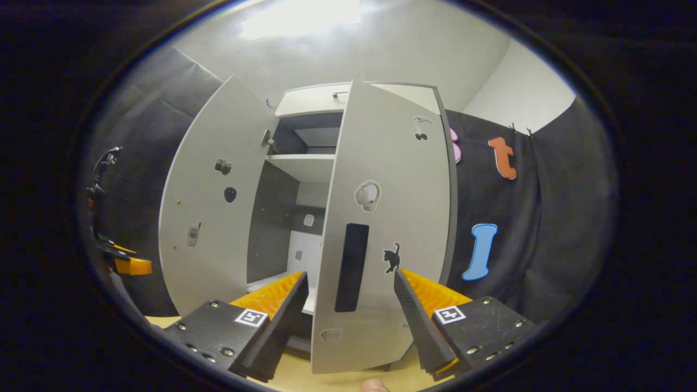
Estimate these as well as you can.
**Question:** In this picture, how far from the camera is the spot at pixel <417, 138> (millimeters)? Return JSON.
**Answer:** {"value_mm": 305}

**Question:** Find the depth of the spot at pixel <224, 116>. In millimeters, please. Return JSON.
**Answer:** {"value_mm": 250}

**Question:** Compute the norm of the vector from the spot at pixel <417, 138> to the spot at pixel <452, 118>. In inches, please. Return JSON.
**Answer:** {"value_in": 25.4}

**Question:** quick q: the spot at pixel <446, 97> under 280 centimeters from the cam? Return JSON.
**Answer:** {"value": true}

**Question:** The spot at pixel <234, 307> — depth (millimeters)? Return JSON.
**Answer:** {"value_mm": 66}

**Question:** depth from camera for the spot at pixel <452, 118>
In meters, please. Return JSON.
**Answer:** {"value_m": 0.686}

